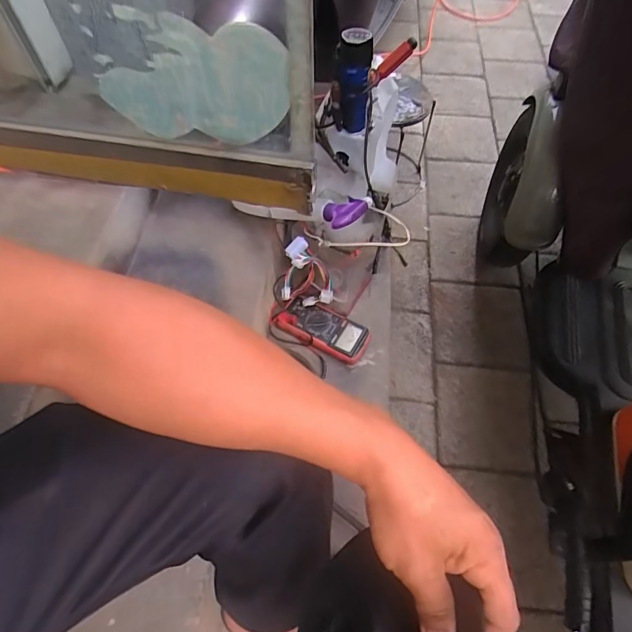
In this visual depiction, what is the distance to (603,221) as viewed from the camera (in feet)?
2.59

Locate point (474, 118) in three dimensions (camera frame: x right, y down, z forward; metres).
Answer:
(0.545, -0.676, 1.495)

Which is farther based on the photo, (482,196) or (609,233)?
(482,196)

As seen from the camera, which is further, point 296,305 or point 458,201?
point 458,201

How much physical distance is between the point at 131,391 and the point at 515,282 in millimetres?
1189

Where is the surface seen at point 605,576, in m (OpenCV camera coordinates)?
(0.427, 0.384, 0.639)

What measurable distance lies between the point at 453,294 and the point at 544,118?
451mm

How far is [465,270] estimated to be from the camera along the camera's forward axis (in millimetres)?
1208

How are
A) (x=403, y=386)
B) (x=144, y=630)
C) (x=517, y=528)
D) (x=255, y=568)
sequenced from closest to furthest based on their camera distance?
(x=255, y=568), (x=144, y=630), (x=517, y=528), (x=403, y=386)

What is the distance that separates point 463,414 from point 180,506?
83.0cm

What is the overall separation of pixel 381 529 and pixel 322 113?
766 millimetres

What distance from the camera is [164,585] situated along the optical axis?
567 millimetres

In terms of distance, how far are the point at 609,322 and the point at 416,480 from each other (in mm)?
735

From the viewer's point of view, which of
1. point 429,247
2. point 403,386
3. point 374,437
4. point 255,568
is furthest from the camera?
point 429,247

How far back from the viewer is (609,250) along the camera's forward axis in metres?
0.81

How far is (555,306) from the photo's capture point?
2.901 ft

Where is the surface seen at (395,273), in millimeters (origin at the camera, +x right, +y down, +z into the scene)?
(217, -116, 1181)

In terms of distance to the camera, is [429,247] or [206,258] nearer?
[206,258]

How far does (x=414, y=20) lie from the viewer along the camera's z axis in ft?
6.16

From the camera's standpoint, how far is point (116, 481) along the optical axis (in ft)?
1.02

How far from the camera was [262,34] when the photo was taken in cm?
48.1

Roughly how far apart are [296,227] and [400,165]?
2.315 feet

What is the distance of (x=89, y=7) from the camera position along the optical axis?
0.97 metres
